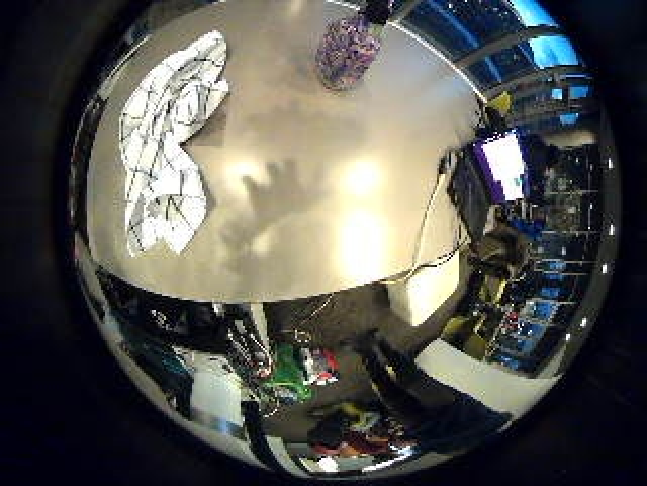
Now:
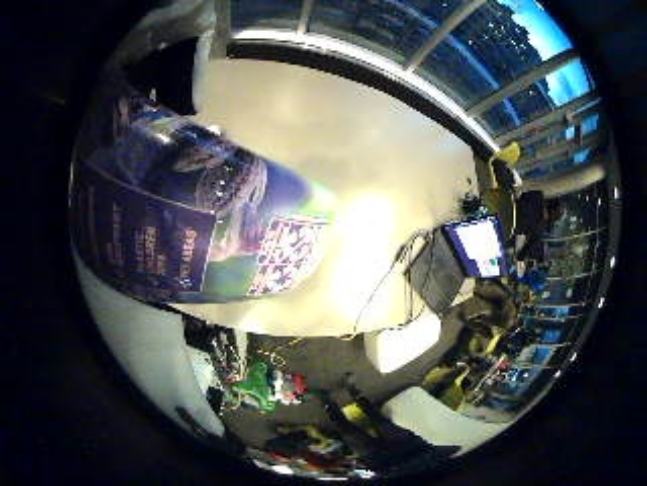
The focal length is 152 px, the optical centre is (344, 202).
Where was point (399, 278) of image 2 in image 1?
[444, 194]
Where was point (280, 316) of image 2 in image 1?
[327, 259]
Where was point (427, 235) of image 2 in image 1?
[458, 153]
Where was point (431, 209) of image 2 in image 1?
[455, 131]
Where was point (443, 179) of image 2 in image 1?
[458, 104]
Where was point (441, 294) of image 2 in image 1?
[476, 218]
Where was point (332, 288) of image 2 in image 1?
[388, 205]
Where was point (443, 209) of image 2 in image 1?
[464, 132]
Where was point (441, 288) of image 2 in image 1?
[476, 211]
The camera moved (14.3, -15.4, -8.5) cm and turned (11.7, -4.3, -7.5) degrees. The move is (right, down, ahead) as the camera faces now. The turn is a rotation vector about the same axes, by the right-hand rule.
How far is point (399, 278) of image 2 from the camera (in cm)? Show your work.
Match in image 1: (444, 194)
Lens distortion: too large to triangulate
Estimated depth ≈ 46.1 cm
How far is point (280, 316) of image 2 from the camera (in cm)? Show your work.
Match in image 1: (327, 259)
Lens distortion: too large to triangulate
Estimated depth ≈ 32.5 cm
